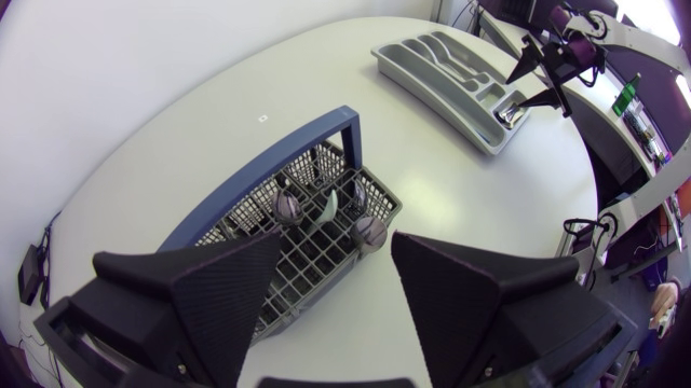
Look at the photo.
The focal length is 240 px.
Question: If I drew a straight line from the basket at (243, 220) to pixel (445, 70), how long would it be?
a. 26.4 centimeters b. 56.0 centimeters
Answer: b

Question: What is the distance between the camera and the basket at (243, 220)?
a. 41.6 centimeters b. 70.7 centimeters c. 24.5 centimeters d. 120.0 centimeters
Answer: c

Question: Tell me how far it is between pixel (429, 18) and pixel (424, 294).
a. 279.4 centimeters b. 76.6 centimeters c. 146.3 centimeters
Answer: c

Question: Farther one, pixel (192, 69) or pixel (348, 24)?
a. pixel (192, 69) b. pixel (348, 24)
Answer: b

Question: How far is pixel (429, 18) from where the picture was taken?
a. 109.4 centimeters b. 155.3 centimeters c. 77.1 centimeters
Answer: a

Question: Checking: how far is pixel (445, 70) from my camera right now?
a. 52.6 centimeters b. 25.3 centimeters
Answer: a

